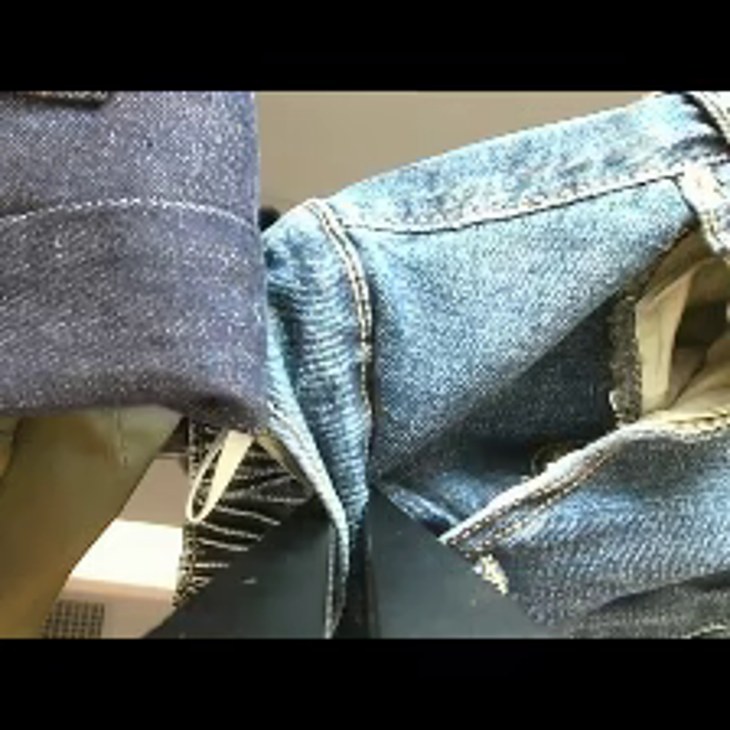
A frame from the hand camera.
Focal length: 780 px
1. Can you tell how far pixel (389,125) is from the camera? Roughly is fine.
23 cm
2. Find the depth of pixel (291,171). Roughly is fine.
23 cm
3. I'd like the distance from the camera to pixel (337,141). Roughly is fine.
23 cm
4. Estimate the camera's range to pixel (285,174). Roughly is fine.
23 cm
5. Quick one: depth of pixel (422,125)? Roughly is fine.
24 cm
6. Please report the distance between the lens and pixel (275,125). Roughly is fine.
23 cm
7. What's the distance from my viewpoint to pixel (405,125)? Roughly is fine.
23 cm
